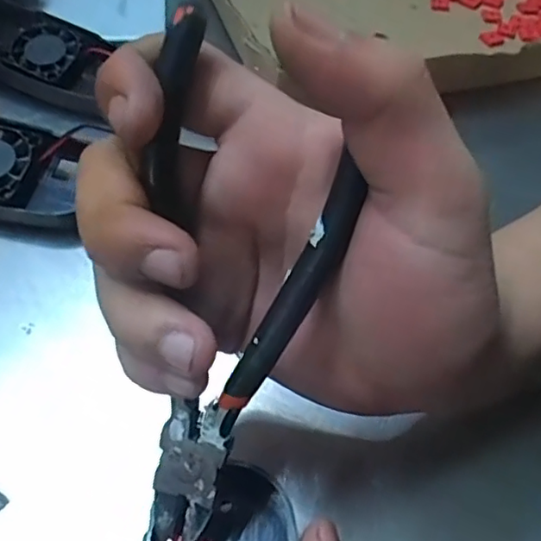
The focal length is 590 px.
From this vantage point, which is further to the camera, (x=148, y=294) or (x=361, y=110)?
(x=148, y=294)

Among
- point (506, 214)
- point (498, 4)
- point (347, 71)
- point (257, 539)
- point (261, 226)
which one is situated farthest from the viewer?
point (498, 4)

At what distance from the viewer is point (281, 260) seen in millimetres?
176

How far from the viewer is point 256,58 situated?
332 millimetres

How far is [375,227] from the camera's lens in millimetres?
141

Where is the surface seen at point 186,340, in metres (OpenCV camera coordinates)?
(-0.021, 0.017, 0.147)

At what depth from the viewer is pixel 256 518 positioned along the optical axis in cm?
19.4

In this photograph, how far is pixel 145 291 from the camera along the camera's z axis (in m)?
0.153

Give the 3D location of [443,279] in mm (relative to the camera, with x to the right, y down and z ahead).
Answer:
(40, 2, 137)

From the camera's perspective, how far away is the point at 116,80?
142 millimetres

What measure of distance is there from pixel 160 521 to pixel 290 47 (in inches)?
5.55

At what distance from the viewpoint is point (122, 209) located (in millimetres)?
146

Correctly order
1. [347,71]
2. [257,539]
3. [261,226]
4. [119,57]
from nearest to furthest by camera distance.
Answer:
[347,71] < [119,57] < [261,226] < [257,539]

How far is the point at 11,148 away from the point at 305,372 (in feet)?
0.657

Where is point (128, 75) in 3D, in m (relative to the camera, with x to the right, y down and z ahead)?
(-0.035, -0.047, 0.142)

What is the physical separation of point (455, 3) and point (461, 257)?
372mm

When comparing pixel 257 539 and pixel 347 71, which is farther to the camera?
pixel 257 539

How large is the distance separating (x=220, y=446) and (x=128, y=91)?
0.100 m

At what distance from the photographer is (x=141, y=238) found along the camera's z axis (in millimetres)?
144

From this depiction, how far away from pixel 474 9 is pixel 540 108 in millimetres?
107

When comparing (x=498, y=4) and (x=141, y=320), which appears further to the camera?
(x=498, y=4)

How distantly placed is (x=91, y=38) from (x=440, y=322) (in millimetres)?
299

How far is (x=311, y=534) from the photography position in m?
0.175
